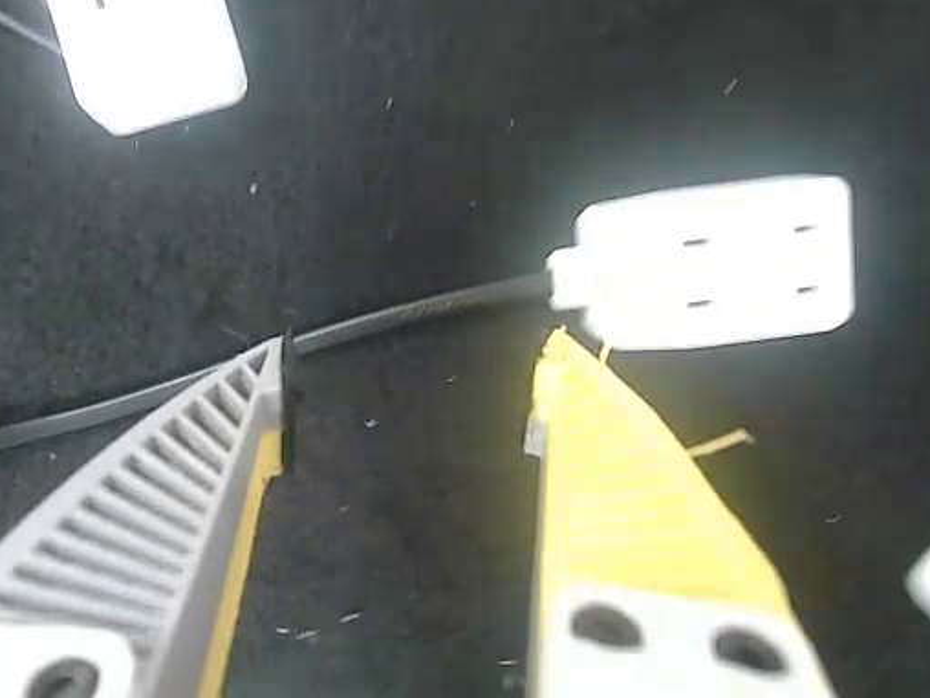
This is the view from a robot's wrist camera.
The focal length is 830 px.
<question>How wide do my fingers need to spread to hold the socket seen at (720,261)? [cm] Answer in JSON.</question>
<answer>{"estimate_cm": 3.2}</answer>
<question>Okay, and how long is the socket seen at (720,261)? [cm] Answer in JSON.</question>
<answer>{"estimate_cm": 5.9}</answer>
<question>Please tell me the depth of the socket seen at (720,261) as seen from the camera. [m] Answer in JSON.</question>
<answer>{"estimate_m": 0.162}</answer>
